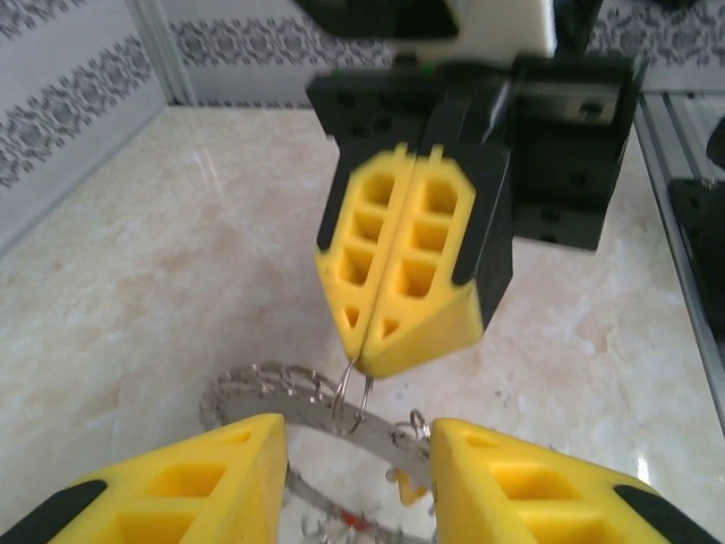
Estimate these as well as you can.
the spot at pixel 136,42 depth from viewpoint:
72 cm
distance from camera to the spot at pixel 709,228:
40 cm
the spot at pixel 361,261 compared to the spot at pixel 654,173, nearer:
the spot at pixel 361,261
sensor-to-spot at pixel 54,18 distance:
59 cm
